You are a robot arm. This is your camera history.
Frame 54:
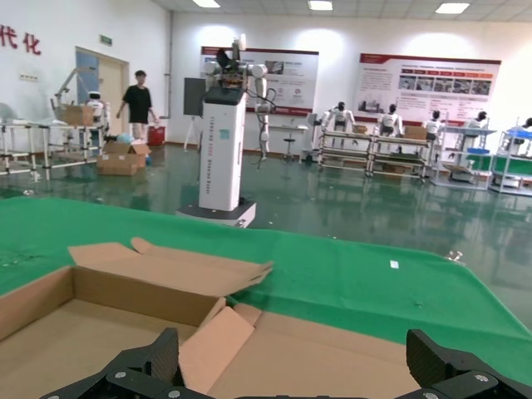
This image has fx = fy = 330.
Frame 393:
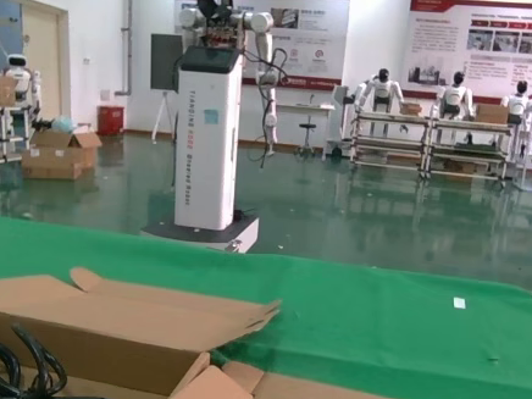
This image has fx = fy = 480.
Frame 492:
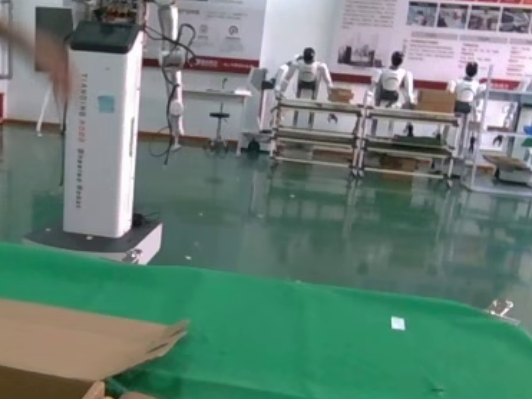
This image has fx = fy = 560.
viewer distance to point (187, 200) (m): 4.49
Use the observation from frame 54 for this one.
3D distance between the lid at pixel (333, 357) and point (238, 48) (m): 2.60
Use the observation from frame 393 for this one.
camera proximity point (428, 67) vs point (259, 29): point (259, 29)
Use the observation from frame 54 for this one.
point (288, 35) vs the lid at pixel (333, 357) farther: point (288, 35)
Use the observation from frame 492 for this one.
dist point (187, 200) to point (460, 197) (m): 2.68
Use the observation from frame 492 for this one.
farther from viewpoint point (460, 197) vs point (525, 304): point (460, 197)
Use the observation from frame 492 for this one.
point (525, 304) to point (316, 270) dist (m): 1.12
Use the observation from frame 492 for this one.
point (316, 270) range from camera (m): 3.33
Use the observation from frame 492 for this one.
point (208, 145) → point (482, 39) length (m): 3.19
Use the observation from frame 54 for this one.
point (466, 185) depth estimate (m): 5.67
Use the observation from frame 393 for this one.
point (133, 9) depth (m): 7.15
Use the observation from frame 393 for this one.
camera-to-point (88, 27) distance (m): 6.68
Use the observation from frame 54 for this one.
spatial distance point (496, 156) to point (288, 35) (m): 4.35
